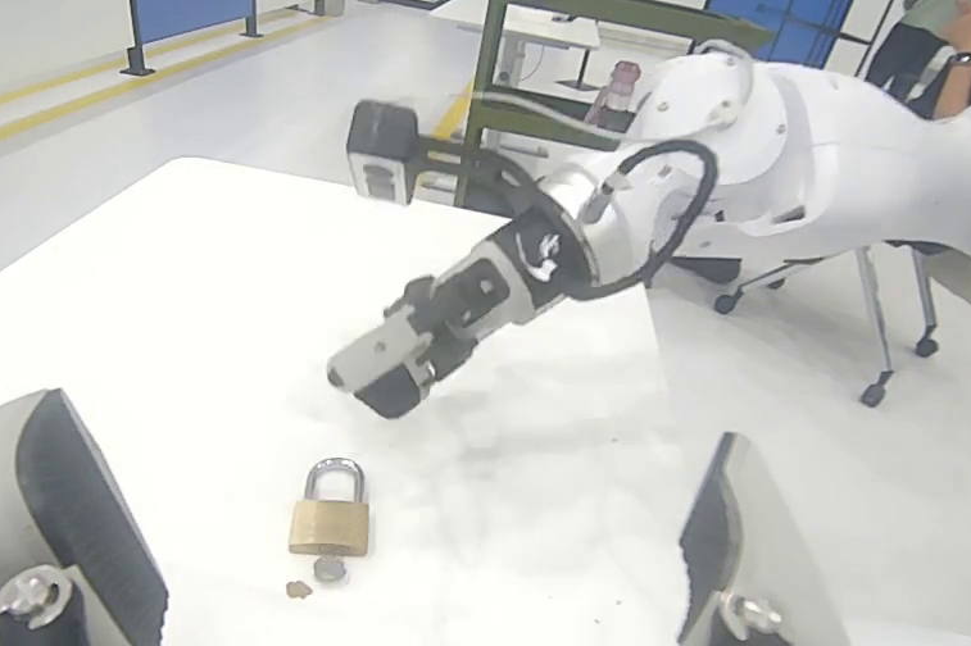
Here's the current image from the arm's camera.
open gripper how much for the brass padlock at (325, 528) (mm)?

I'd say 42 mm.

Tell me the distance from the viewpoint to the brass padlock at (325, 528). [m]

The brass padlock at (325, 528) sits about 0.35 m away.

